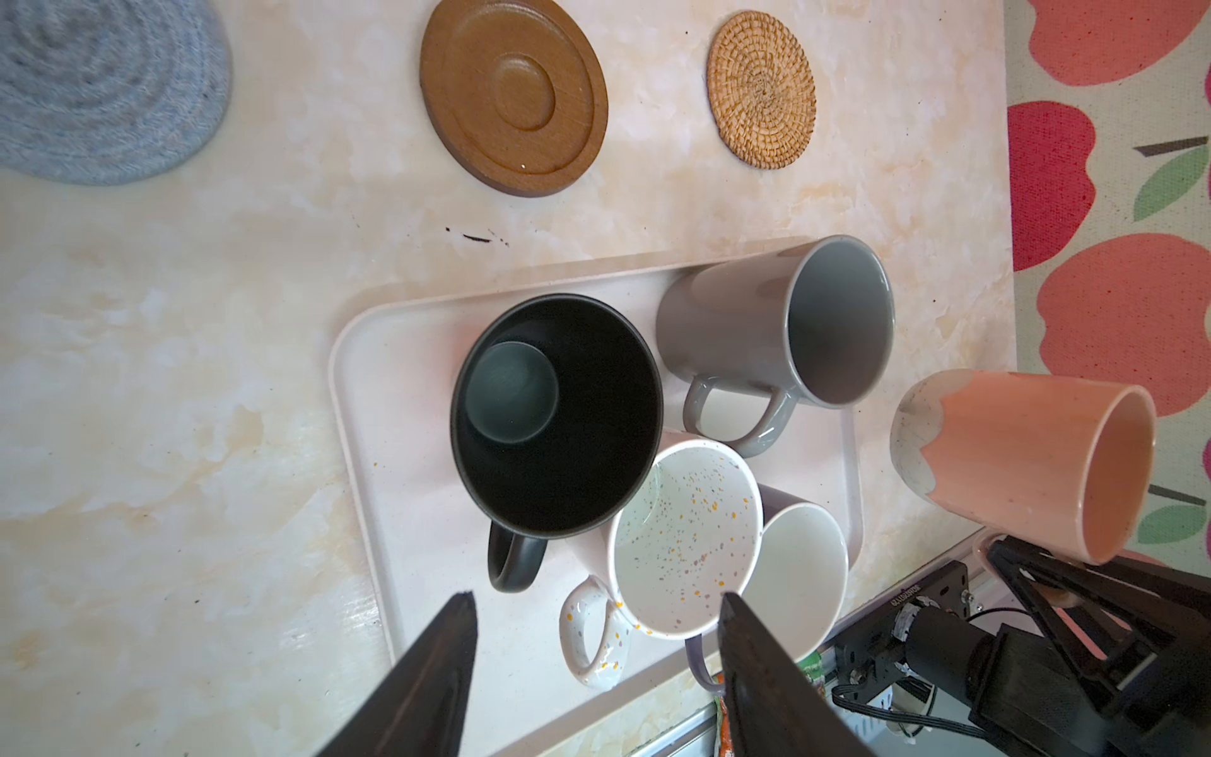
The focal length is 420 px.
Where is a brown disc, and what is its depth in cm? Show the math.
Location: (511, 69)
Edge pixels: (424, 98), (606, 98)
Span in pixels = 606 - 424 = 182 px
True span: about 10.8 cm
Depth = focal length * true span / span in pixels = 420 * 10.8 / 182 = 24.9 cm
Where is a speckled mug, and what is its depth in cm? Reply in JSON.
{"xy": [675, 550], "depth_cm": 26.0}
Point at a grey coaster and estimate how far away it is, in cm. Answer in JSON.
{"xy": [115, 72], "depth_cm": 18.1}
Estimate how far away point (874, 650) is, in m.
0.398
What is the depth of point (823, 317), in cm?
24.8
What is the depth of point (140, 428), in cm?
19.4
